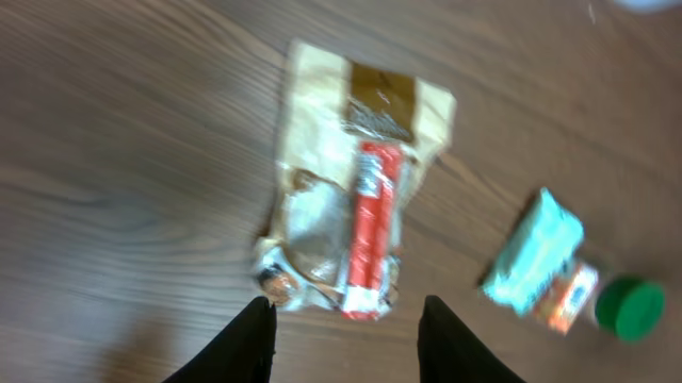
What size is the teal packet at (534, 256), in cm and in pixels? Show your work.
Real size ≈ 12.6 cm
Edges: (504, 305), (564, 210)
Size in the image = √((564 − 504)² + (305 − 210)²) = 112 px
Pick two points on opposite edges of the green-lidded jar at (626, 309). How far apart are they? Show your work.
Real size ≈ 6.3 cm
Edges: (613, 332), (645, 280)
Size in the image = √((645 − 613)² + (332 − 280)²) = 61 px
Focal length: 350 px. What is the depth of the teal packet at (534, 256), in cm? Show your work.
Depth = focal length × real size ÷ size in the image = 350 × 12.6 ÷ 112 = 39.4 cm
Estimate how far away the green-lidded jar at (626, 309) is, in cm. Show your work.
Depth = focal length × real size ÷ size in the image = 350 × 6.3 ÷ 61 = 36.1 cm
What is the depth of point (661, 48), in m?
0.380
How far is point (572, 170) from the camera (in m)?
0.389
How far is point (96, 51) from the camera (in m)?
0.235
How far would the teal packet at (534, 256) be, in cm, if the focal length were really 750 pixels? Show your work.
Depth = focal length × real size ÷ size in the image = 750 × 12.6 ÷ 112 = 84.4 cm
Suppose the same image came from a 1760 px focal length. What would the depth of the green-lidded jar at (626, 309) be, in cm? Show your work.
Depth = focal length × real size ÷ size in the image = 1760 × 6.3 ÷ 61 = 181.8 cm
